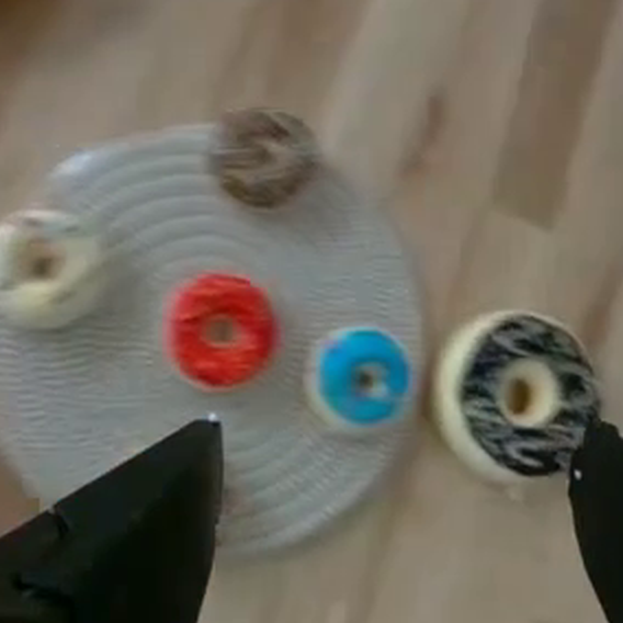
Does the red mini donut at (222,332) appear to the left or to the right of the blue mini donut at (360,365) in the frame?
left
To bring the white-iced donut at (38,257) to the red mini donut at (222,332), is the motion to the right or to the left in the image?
right
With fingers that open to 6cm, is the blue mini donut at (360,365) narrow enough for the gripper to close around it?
yes
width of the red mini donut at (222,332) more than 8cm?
no
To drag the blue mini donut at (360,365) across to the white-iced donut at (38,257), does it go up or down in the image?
up
